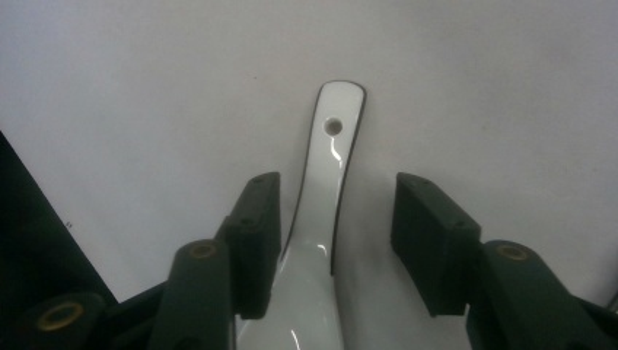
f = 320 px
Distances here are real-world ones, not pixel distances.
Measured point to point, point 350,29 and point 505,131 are 0.067 metres apart.
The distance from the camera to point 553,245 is 0.107 metres.
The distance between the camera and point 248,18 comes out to 0.127 metres.
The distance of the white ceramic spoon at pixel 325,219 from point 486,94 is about 0.073 metres.
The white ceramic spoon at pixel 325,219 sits 0.119 metres from the camera.
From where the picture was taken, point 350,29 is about 0.120 metres away.
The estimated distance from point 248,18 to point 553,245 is 0.140 metres.
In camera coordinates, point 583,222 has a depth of 0.105 metres.
